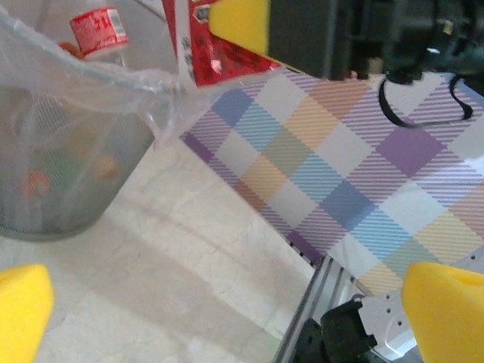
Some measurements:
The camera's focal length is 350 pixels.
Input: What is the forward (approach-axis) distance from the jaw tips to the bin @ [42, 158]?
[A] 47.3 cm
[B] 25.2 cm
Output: B
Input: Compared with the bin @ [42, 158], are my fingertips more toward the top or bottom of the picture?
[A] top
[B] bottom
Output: B
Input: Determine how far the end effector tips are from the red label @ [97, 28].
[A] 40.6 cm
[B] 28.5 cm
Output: A
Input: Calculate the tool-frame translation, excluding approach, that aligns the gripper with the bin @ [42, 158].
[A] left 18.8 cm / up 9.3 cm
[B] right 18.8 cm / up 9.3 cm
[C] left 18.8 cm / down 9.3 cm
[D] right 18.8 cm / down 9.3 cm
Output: C
